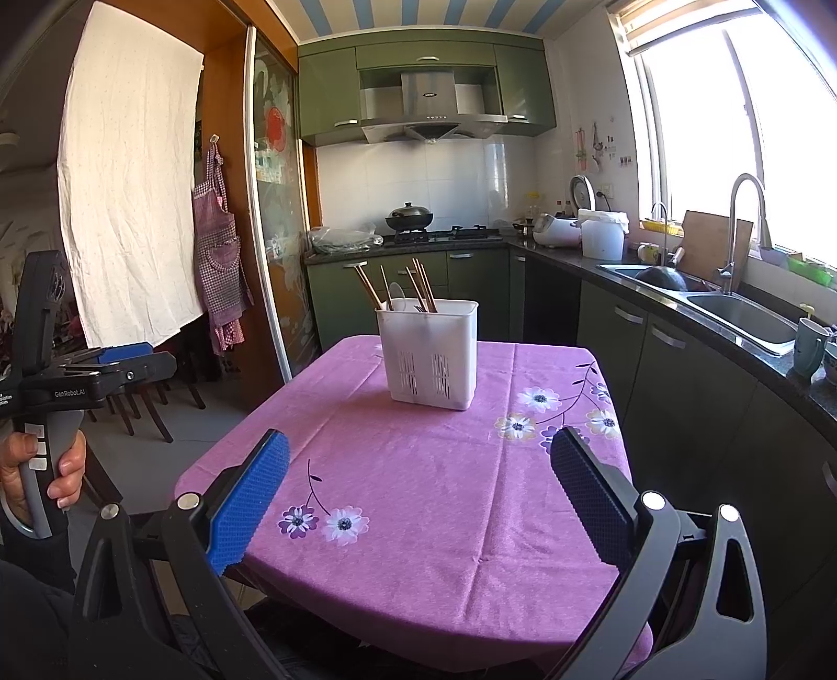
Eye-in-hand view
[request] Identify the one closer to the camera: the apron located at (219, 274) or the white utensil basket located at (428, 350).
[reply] The white utensil basket.
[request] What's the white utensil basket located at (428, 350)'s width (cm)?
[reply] Around 14.1 centimetres.
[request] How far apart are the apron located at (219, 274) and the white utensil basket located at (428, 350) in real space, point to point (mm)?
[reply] Around 1274 millimetres.
